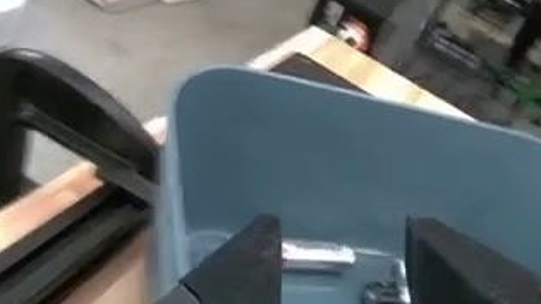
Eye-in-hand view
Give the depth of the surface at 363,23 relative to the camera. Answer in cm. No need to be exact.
Approximately 176 cm.
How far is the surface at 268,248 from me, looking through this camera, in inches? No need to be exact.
Approximately 3 in.
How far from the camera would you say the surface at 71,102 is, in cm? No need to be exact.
Approximately 21 cm.
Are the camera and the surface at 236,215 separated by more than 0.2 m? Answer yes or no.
Yes.
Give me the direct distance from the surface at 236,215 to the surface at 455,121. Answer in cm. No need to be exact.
Approximately 11 cm.
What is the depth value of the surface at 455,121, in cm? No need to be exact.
Approximately 25 cm.
